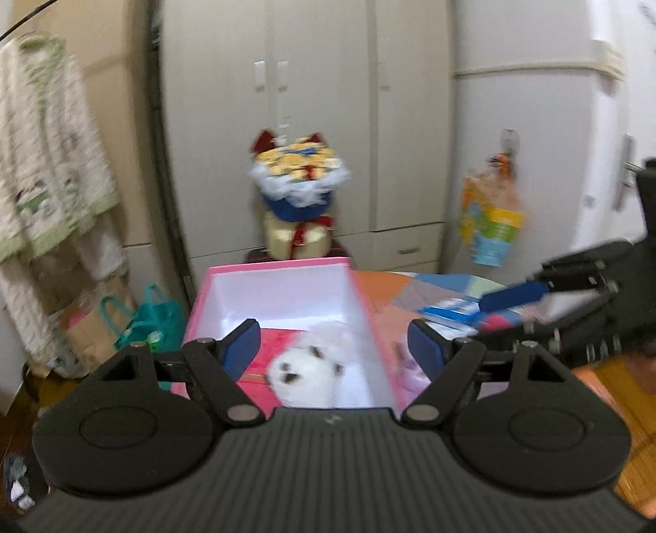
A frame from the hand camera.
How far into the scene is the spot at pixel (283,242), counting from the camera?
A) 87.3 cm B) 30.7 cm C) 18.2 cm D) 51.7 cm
A)
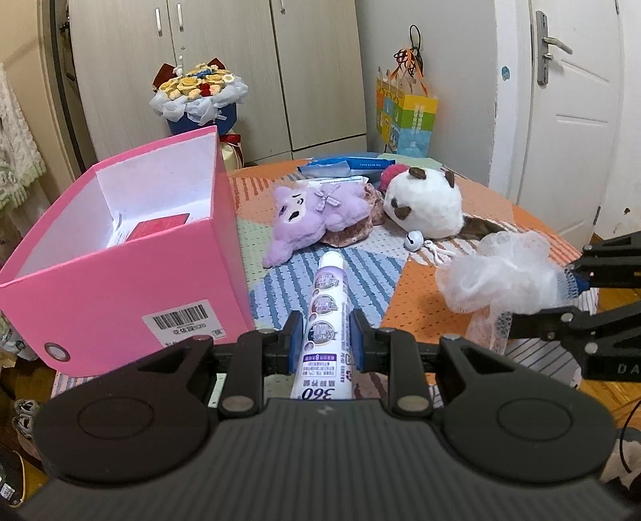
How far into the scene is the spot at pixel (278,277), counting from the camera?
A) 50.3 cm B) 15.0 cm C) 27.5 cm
C)
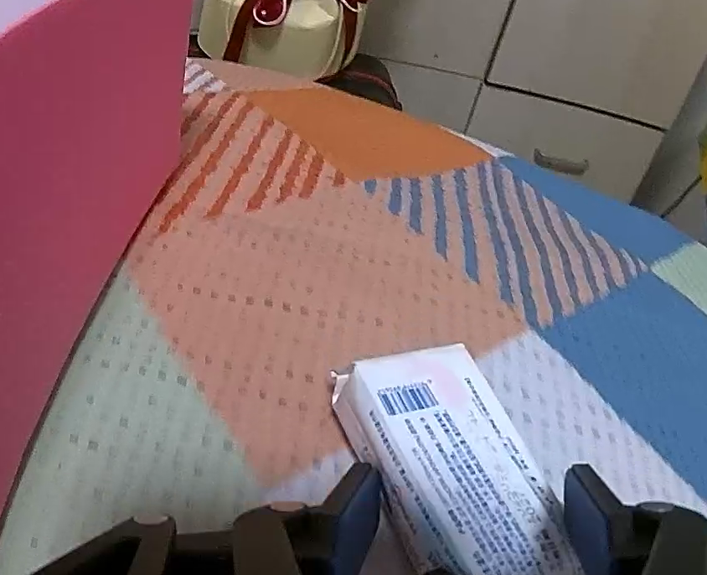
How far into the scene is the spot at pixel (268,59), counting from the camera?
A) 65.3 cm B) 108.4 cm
A)
